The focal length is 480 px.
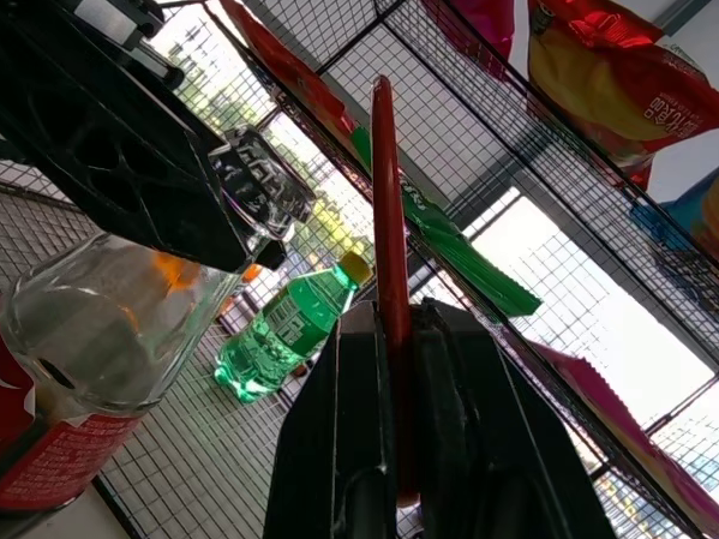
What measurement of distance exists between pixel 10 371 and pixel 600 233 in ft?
1.566

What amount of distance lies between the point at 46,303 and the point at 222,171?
0.175 feet

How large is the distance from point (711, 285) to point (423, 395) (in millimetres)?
384

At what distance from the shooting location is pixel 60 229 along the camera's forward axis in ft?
1.183

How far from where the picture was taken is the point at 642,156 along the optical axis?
31.6 centimetres

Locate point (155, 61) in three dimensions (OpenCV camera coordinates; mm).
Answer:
(-63, -65, 145)

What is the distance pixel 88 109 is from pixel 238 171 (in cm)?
3.6

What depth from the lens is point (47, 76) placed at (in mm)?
89

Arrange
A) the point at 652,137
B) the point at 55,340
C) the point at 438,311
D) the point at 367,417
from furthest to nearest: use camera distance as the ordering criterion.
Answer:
the point at 652,137, the point at 55,340, the point at 438,311, the point at 367,417

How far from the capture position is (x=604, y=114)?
304 millimetres

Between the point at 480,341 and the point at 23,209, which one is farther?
the point at 23,209

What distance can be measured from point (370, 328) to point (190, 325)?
75 mm

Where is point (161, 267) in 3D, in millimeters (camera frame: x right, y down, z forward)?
(-52, -1, 123)

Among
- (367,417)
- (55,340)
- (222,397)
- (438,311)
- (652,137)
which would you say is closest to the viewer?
(367,417)

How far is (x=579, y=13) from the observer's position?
287mm

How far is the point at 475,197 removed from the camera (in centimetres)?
92.5

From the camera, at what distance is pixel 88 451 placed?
0.128m

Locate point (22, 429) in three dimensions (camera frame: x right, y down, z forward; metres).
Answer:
(-0.085, 0.040, 0.115)

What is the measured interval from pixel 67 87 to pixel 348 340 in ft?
0.240

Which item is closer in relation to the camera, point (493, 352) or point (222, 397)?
point (493, 352)

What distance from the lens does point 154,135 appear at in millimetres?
92

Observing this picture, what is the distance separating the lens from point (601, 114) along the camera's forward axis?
30.6cm

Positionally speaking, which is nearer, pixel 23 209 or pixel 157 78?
pixel 157 78
